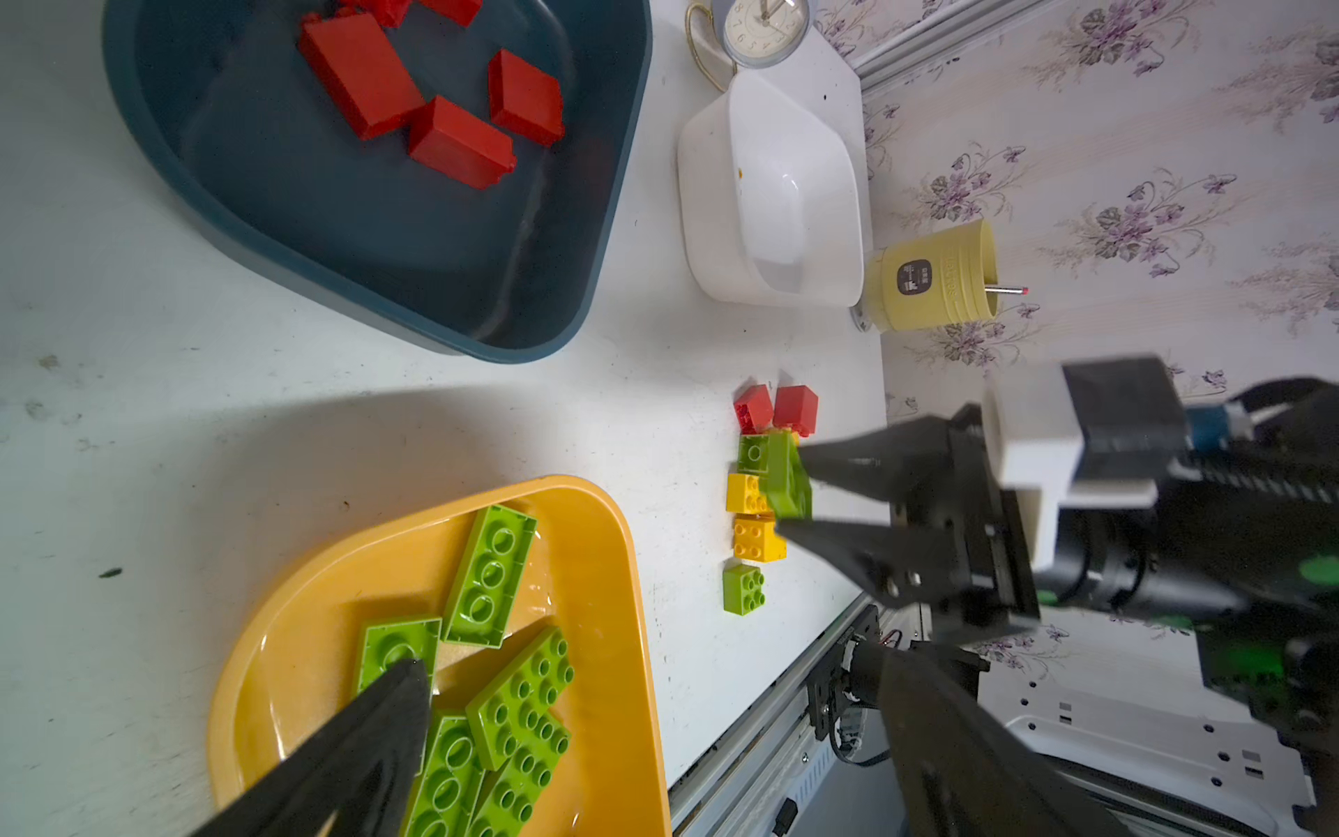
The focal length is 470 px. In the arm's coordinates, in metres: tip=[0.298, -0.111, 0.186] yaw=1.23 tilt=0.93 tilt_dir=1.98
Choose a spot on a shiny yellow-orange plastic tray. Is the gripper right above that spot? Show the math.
Shiny yellow-orange plastic tray: at (383, 573)
Where the gripper would land: (386, 565)
Gap right in the image ≈ -0.001 m
Gap up in the image ≈ -0.003 m
Image right, in the arm's axes = (cos(yaw), sin(yaw)) = (cos(1.23), sin(1.23)) = (0.334, 0.942)
Image up, in the arm's axes = (-sin(yaw), cos(yaw)) = (-0.942, 0.334)
Move = gap right * image right + gap up * image up = -0.001 * (0.334, 0.942) + (-0.003) * (-0.942, 0.334) = (0.002, -0.002) m
Target = tip + move = (0.298, -0.111) + (0.002, -0.002) = (0.300, -0.113) m
Length of the move = sqrt(0.002^2 + (-0.002)^2) = 0.003 m
Lined up (within 0.02 m)? 0.003 < 0.02, so yes
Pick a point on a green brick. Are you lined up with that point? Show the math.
Green brick: at (495, 556)
Where the gripper would land: (386, 565)
Gap right in the image ≈ 0.050 m
Gap up in the image ≈ -0.001 m
Image right, in the arm's axes = (cos(yaw), sin(yaw)) = (cos(1.23), sin(1.23)) = (0.334, 0.942)
Image up, in the arm's axes = (-sin(yaw), cos(yaw)) = (-0.942, 0.334)
Move = gap right * image right + gap up * image up = 0.050 * (0.334, 0.942) + (-0.001) * (-0.942, 0.334) = (0.018, 0.047) m
Target = tip + move = (0.298, -0.111) + (0.018, 0.047) = (0.316, -0.064) m
Length of the move = sqrt(0.018^2 + 0.047^2) = 0.050 m
Lined up (within 0.02 m)? 0.050 >= 0.02, so no
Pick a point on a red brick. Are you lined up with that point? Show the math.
Red brick: at (346, 47)
Where the gripper would land: (386, 565)
Gap right in the image ≈ -0.034 m
Gap up in the image ≈ 0.210 m
Image right, in the arm's axes = (cos(yaw), sin(yaw)) = (cos(1.23), sin(1.23)) = (0.334, 0.942)
Image up, in the arm's axes = (-sin(yaw), cos(yaw)) = (-0.942, 0.334)
Move = gap right * image right + gap up * image up = -0.034 * (0.334, 0.942) + 0.210 * (-0.942, 0.334) = (-0.209, 0.038) m
Target = tip + move = (0.298, -0.111) + (-0.209, 0.038) = (0.089, -0.073) m
Length of the move = sqrt((-0.209)^2 + 0.038^2) = 0.212 m
Lined up (within 0.02 m)? 0.212 >= 0.02, so no
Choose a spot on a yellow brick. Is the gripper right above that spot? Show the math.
Yellow brick: at (760, 547)
Where the gripper would land: (386, 565)
Gap right in the image ≈ 0.290 m
Gap up in the image ≈ -0.022 m, after correcting for the viewing angle (in raw pixels, the point is above the landing spot)
Image right, in the arm's axes = (cos(yaw), sin(yaw)) = (cos(1.23), sin(1.23)) = (0.334, 0.942)
Image up, in the arm's axes = (-sin(yaw), cos(yaw)) = (-0.942, 0.334)
Move = gap right * image right + gap up * image up = 0.290 * (0.334, 0.942) + (-0.022) * (-0.942, 0.334) = (0.118, 0.266) m
Target = tip + move = (0.298, -0.111) + (0.118, 0.266) = (0.416, 0.155) m
Length of the move = sqrt(0.118^2 + 0.266^2) = 0.291 m
Lined up (within 0.02 m)? 0.291 >= 0.02, so no
